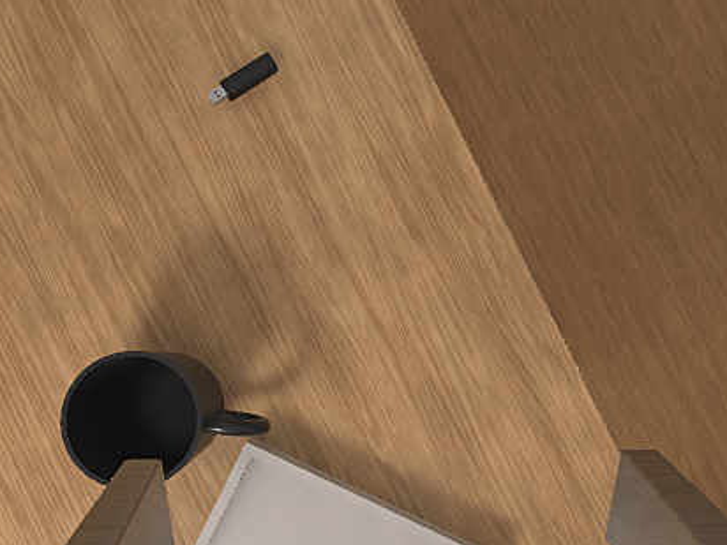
<question>What distance is the mug at (147, 413) from the robot's fingertips in cm? Format: JSON</question>
<answer>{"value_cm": 31.4}</answer>
<question>Would moving the gripper 77 centimetres in its pointing direction leave it still before pixel (156, 66)? Format: JSON</question>
<answer>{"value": false}</answer>
<question>how far should the hand go to the side and up or down to be in front of the plug at (244, 80)
I need it in cm. Format: JSON Use signs: + is right and up.</question>
<answer>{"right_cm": -7.8, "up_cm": 9.9}</answer>
